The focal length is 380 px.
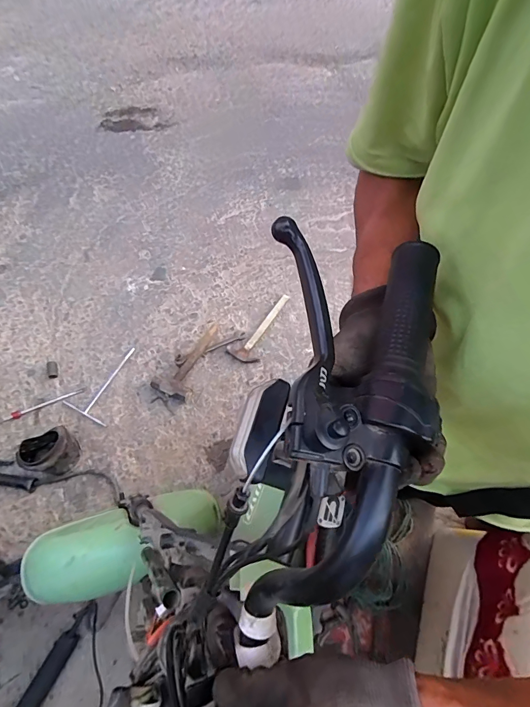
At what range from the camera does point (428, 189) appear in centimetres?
27.8

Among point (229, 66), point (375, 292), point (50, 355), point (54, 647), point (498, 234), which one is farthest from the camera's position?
point (229, 66)

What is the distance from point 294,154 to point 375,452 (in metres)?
1.910

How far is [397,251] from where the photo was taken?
0.927 ft

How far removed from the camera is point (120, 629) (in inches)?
44.25

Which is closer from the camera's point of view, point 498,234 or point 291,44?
point 498,234

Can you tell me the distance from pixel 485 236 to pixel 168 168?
1.845 m

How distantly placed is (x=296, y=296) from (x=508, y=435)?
47.83 inches

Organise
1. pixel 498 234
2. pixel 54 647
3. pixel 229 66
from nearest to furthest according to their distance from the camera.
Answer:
pixel 498 234 < pixel 54 647 < pixel 229 66

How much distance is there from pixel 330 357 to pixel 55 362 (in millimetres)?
1421

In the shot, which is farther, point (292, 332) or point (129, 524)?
point (292, 332)

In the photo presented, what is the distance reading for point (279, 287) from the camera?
1524 millimetres

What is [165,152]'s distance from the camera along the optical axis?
183.6 cm

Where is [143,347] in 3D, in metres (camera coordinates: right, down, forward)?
(-0.450, -0.022, 1.412)

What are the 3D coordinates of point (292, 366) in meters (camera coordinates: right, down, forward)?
(0.102, 0.047, 1.389)

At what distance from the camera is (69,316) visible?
1.474 m

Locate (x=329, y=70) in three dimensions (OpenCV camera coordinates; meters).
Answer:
(0.377, -1.646, 2.196)

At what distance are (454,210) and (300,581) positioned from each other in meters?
0.262

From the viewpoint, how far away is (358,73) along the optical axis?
217.5 centimetres

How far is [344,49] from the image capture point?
2.261m

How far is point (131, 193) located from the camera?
1724 millimetres

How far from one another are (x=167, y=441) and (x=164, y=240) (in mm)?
836

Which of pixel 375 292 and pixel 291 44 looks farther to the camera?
pixel 291 44
